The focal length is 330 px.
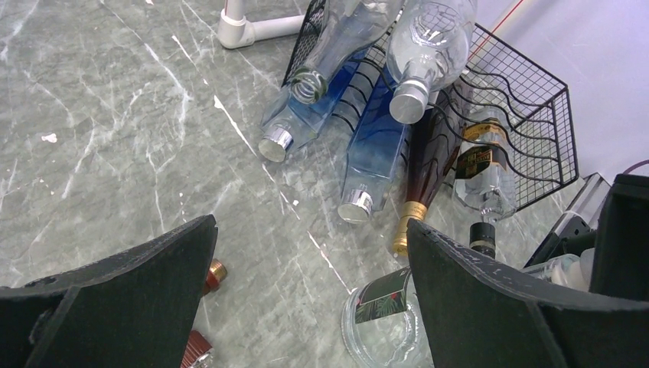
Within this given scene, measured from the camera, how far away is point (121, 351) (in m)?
0.081

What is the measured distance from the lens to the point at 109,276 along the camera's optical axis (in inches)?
3.16

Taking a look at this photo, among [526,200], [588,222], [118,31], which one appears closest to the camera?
[118,31]

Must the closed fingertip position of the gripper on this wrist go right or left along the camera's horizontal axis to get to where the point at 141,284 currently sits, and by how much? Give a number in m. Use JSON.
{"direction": "left", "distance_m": 0.043}

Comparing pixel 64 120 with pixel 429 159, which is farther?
pixel 429 159

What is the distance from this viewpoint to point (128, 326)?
84 mm

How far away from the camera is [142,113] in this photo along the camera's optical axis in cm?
37.8

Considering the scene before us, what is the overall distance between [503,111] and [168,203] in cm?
50.9

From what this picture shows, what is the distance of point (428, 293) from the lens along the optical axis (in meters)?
0.116

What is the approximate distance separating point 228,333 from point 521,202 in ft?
1.396

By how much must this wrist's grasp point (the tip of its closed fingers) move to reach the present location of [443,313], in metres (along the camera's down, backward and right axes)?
(0.022, 0.047, 0.043)

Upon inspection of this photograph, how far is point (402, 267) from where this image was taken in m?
0.413

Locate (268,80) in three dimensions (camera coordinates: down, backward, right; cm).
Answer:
(-15.2, -47.6, -8.0)

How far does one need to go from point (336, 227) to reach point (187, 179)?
0.180 meters

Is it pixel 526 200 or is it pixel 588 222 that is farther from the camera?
pixel 588 222

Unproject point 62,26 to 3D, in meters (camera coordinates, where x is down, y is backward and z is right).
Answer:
(-0.191, -0.392, -0.313)

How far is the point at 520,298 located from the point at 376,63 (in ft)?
1.536

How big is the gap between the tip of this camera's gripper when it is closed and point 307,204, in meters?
0.255

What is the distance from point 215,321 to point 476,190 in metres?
0.357

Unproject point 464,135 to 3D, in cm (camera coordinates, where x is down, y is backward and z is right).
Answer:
(-8.1, -52.4, 22.5)

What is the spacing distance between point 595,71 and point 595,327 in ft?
2.657

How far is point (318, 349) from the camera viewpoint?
1.084 feet

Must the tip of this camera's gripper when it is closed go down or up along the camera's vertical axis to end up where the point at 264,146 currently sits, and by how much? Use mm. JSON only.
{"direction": "up", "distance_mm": 61}

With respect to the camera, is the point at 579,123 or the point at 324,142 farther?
the point at 579,123

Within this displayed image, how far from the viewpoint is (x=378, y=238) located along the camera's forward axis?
419mm

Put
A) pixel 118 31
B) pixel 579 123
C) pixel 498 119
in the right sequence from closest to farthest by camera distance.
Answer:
pixel 118 31
pixel 498 119
pixel 579 123

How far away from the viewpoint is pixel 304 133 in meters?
0.368
